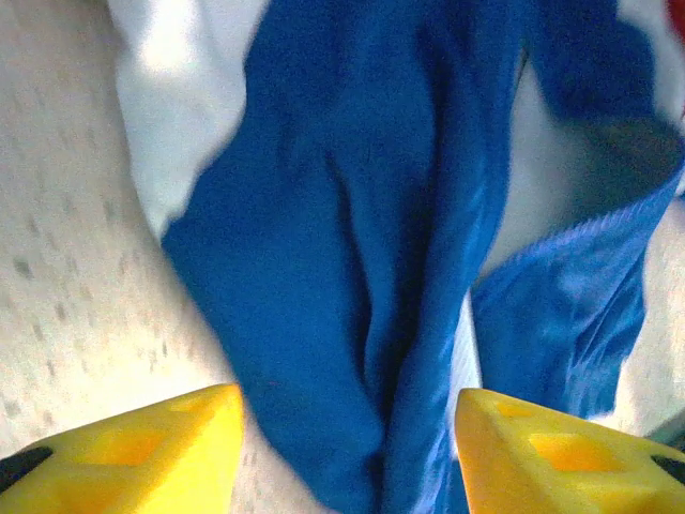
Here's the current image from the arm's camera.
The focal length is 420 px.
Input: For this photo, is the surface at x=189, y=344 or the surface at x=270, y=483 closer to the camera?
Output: surface at x=189, y=344
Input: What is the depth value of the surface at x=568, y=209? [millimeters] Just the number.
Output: 203
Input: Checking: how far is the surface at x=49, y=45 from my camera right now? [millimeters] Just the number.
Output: 112
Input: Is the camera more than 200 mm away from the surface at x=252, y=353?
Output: no
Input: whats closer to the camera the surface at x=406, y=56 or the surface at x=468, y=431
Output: surface at x=468, y=431
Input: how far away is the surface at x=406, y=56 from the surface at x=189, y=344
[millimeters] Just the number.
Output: 127
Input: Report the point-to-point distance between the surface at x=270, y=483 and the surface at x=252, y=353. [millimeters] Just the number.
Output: 67
